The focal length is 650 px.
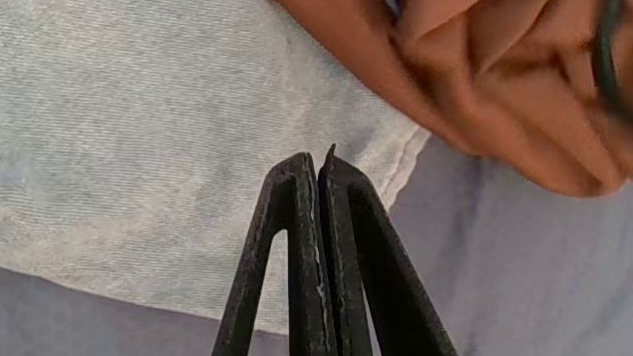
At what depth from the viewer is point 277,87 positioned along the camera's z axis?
10.76 inches

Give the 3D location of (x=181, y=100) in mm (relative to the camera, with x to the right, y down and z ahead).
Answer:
(-53, -30, 252)

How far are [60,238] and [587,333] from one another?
14.43 inches

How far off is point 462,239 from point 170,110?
18.5cm

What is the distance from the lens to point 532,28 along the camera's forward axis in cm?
28.2

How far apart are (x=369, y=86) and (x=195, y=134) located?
0.08 metres

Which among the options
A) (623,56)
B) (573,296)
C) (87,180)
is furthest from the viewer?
(573,296)

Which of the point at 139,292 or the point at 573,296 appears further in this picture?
the point at 573,296

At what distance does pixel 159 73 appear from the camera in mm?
244

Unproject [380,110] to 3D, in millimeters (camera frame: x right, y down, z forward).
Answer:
(28, -30, 299)

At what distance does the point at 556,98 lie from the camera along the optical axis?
0.31m

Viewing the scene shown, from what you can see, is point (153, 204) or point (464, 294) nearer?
point (153, 204)

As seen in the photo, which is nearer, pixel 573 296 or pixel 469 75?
pixel 469 75

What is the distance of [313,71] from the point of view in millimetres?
281

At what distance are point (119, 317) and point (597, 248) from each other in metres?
0.31

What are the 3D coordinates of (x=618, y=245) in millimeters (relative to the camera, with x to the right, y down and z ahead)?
(199, 46, 444)

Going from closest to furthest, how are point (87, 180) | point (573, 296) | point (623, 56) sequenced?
1. point (87, 180)
2. point (623, 56)
3. point (573, 296)

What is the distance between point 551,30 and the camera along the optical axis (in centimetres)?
28.3

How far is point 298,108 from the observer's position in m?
0.28

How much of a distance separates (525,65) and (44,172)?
21.0 cm

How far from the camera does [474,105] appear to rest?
0.950 ft

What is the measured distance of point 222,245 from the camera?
0.28 m

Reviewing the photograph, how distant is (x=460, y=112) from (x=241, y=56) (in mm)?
99
